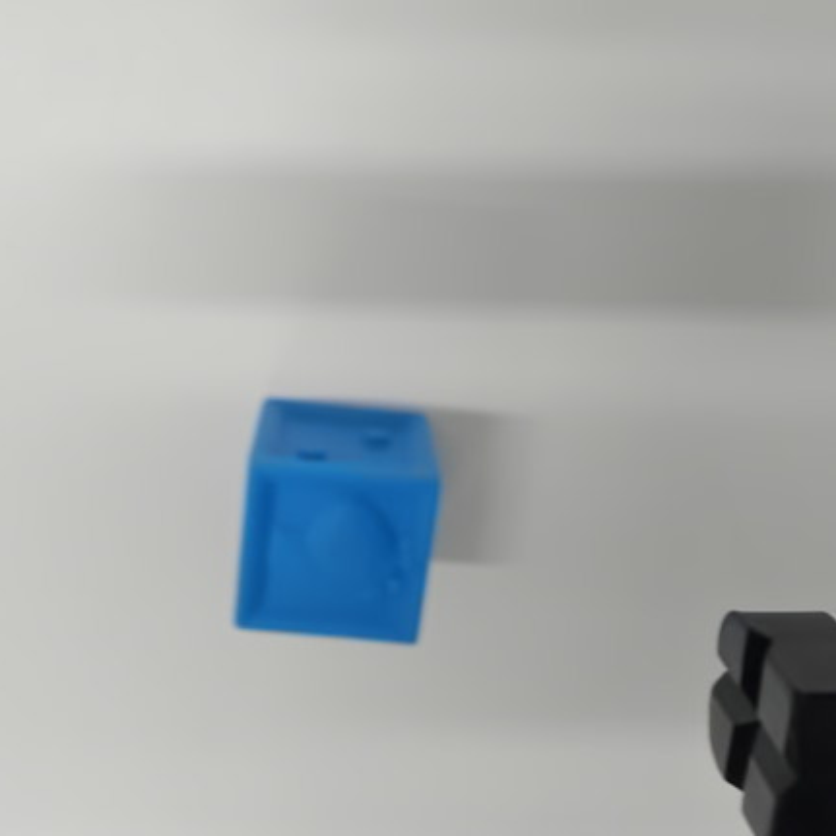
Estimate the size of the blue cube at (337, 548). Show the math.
Physical size ≈ 7.3 cm
Edges: (329, 635), (351, 408)
Apparent size = √((351 − 329)² + (635 − 408)²) = 228 px
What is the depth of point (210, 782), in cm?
35.7
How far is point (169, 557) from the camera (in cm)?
33.1
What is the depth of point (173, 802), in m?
0.36
